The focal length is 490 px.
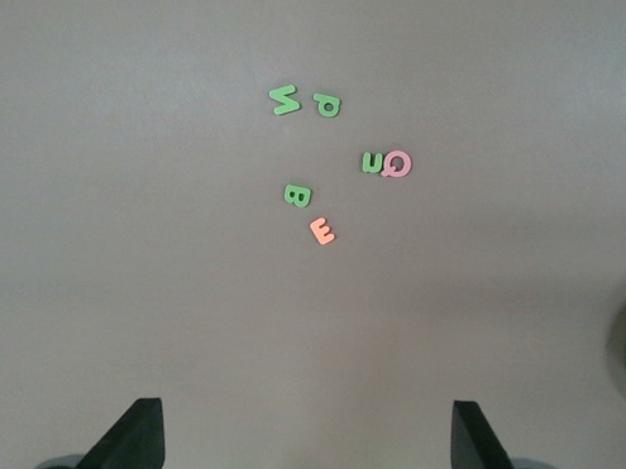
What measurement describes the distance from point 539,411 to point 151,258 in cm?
56.3

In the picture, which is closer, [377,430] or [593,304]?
[593,304]

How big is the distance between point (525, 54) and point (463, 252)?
0.808 feet

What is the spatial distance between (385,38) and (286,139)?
0.168m

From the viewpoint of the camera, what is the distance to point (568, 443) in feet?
2.124

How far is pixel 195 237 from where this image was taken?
2.136 feet

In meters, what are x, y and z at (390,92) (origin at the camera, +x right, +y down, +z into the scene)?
(0.094, -0.171, 0.590)

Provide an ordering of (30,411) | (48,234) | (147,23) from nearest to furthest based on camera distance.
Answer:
(147,23), (48,234), (30,411)

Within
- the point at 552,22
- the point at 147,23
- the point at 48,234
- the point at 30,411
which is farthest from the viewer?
the point at 30,411

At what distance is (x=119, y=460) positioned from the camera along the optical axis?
0.122 metres

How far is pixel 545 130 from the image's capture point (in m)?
0.578

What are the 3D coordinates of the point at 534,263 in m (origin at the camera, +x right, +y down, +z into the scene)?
(0.282, 0.037, 0.608)

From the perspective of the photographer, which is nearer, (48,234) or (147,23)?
(147,23)

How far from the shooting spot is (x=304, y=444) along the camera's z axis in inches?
27.22

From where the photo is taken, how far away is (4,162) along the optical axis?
0.661 metres

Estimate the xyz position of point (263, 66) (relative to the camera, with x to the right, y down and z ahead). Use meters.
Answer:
(-0.059, -0.204, 0.601)

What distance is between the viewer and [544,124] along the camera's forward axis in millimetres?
576

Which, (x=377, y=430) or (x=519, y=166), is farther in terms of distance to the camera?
(x=377, y=430)

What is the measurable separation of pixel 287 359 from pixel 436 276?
23.1cm

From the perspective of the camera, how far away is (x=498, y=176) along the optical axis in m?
0.593

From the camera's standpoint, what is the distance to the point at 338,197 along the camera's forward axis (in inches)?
24.43

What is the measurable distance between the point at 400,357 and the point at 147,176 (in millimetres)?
408

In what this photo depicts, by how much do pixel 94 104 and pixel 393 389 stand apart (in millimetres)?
541
